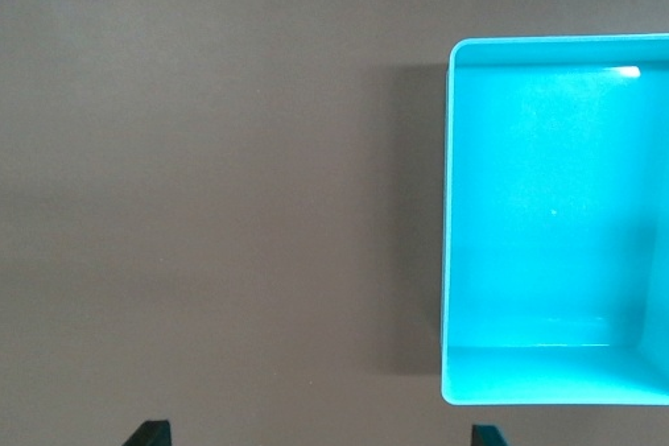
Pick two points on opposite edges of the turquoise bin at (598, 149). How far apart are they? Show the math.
True span: about 31.8 cm
Edge pixels: (599, 403), (608, 35)
Span in pixels = sqrt((608 - 599)^2 + (403 - 35)^2) = 368 px
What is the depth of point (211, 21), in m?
0.49
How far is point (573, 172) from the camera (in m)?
0.51
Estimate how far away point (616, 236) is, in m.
0.53
